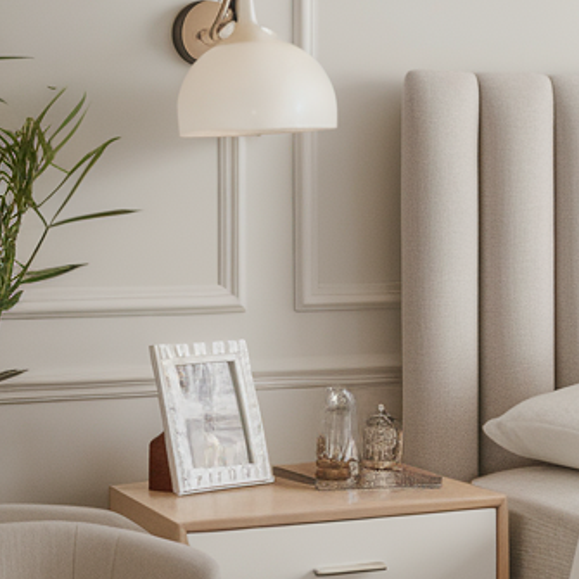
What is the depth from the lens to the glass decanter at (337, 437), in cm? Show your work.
Edges: (336, 389), (336, 485)
Real size across the line of sight ≈ 18.0 cm
Size in the image = 485 − 389 = 96 px
Focal length ≈ 1630 px
Distance = focal length × real size ÷ size in the image = 1630 × 18.0 ÷ 96 = 305.6 cm
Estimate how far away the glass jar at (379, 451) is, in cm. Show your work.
Edges: (382, 403), (377, 489)
Real size across the line of sight ≈ 16.3 cm
Size in the image = √((382 − 377)² + (489 − 403)²) = 86 px
Distance = focal length × real size ÷ size in the image = 1630 × 16.3 ÷ 86 = 308.9 cm
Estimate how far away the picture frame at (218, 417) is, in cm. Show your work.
Edges: (199, 342), (223, 489)
Real size across the line of sight ≈ 27.7 cm
Size in the image = √((223 − 199)² + (489 − 342)²) = 149 px
Distance = focal length × real size ÷ size in the image = 1630 × 27.7 ÷ 149 = 303.0 cm
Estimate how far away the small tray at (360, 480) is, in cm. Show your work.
Edges: (273, 477), (442, 477)
Real size across the line of sight ≈ 32.1 cm
Size in the image = 442 − 273 = 169 px
Distance = focal length × real size ÷ size in the image = 1630 × 32.1 ÷ 169 = 309.6 cm
